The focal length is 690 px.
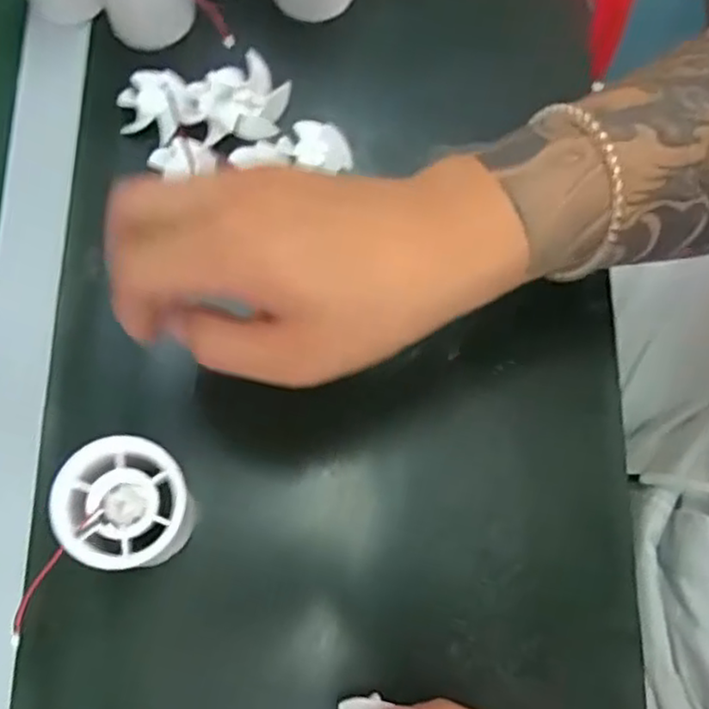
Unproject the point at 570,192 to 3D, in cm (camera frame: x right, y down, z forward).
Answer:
(8.0, -5.9, 28.0)

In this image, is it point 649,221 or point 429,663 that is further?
point 429,663

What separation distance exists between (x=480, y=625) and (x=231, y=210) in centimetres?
25.0

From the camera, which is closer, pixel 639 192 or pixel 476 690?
pixel 639 192

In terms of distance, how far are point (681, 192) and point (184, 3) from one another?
0.289m

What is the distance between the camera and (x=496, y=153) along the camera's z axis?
29.1 cm

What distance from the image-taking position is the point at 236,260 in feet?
0.782

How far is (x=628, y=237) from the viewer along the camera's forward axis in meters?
0.300

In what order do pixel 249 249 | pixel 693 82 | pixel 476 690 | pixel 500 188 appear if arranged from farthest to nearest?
pixel 476 690
pixel 693 82
pixel 500 188
pixel 249 249

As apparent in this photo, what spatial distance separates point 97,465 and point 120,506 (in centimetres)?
2.1

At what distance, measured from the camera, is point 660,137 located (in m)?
0.295

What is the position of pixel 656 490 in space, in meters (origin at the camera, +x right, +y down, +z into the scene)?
(0.187, 0.088, 0.442)

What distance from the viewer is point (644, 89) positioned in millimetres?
305

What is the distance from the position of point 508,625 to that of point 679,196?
21.7 cm

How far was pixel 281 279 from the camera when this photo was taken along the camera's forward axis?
0.242 m

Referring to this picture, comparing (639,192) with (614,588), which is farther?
(614,588)

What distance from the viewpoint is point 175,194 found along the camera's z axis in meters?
0.254

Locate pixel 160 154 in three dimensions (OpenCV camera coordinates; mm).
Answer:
(-108, -107, 388)

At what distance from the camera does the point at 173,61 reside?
1.450 ft

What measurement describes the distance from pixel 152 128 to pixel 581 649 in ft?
1.198

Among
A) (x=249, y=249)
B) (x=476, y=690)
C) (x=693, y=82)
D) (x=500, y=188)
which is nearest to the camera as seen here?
(x=249, y=249)

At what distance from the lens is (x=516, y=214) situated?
0.269 m
